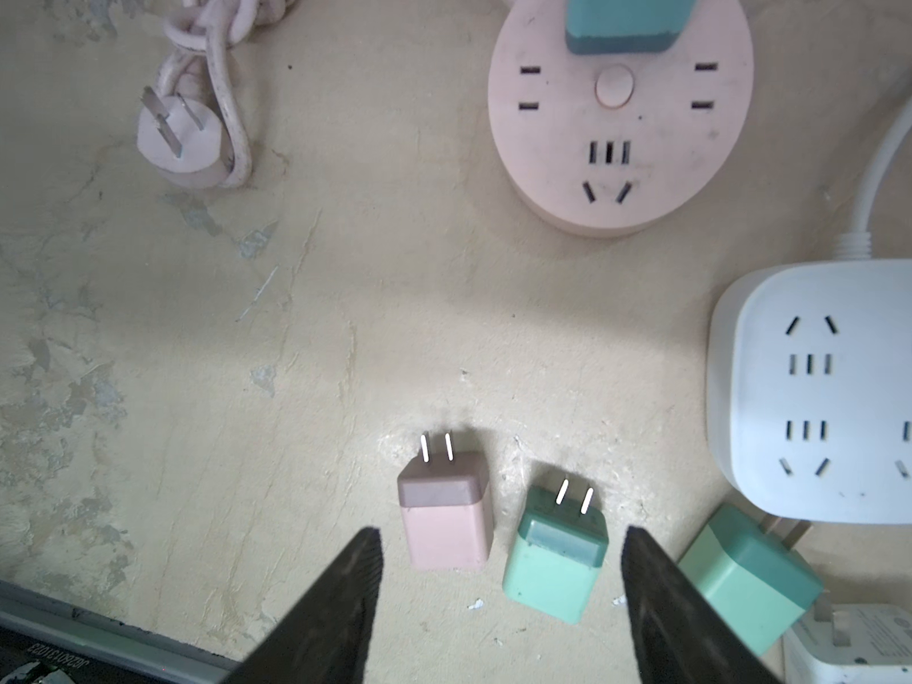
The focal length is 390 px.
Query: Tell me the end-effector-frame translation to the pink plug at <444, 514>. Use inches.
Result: Left 1.0 inches, down 2.6 inches and forward 2.6 inches.
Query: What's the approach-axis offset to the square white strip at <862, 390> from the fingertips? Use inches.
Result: 2.4 inches.
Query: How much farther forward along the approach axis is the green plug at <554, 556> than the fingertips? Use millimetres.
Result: 54 millimetres.
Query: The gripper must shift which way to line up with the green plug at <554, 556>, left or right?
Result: Right.
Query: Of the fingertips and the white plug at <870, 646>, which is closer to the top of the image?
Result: The fingertips.
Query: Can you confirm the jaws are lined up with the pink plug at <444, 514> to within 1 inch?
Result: No.
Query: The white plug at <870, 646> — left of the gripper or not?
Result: No.
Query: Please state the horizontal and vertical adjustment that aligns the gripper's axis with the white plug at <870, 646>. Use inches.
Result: Right 6.2 inches and down 3.8 inches.
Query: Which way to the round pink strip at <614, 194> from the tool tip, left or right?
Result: Right.
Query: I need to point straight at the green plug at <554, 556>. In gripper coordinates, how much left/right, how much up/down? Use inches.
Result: Right 1.0 inches and down 3.0 inches.
